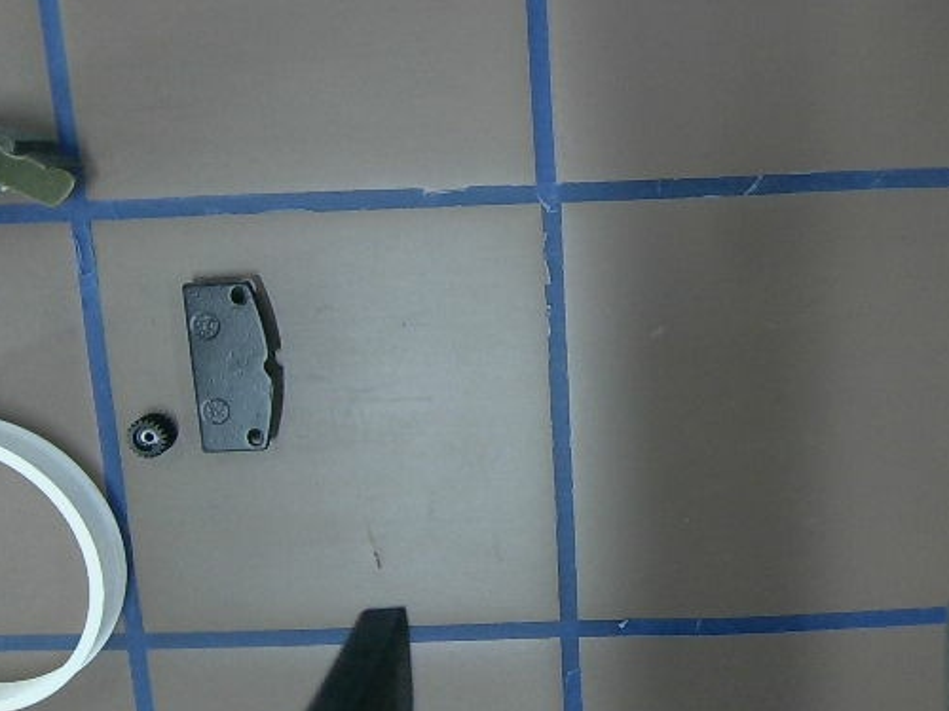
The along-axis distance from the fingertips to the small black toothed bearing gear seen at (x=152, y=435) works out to 296 millimeters.
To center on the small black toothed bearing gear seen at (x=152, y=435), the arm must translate left.
